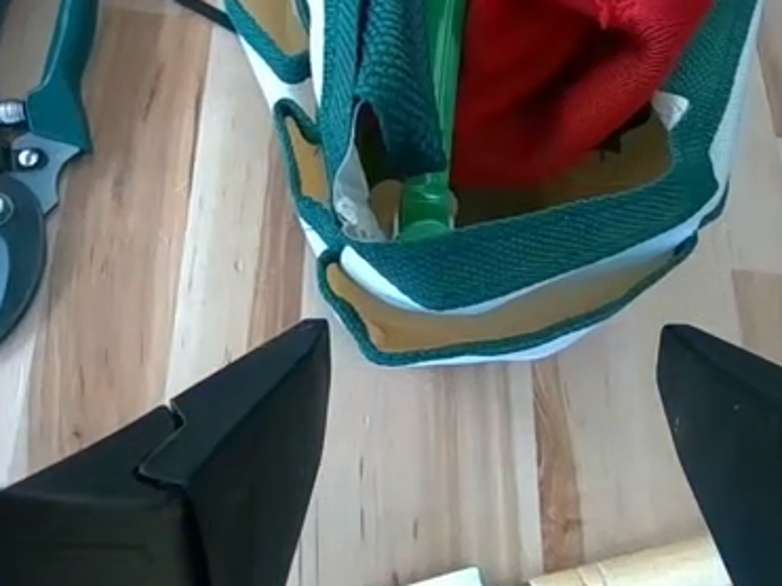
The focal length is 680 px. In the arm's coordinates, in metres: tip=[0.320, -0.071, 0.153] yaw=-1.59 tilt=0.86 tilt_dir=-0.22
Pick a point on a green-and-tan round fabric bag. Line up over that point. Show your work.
Green-and-tan round fabric bag: at (471, 315)
Where the gripper would land: (371, 492)
Error right in the image ≈ 0.005 m
Error up in the image ≈ 0.021 m
Image right, in the arm's axes = (cos(yaw), sin(yaw)) = (cos(-1.59), sin(-1.59)) = (-0.019, -1.000)
Image up, in the arm's axes = (-sin(yaw), cos(yaw)) = (1.000, -0.019)
Move = error right × image right + error up × image up = 0.005 × (-0.019, -1.000) + 0.021 × (1.000, -0.019) = (0.021, -0.005) m
New position = tip + move = (0.320, -0.071) + (0.021, -0.005) = (0.341, -0.076) m
Length of the move = √(0.021² + (-0.005)²) = 0.022 m
Lined up before moving (within 0.02 m)? 0.022 ≥ 0.02, so no
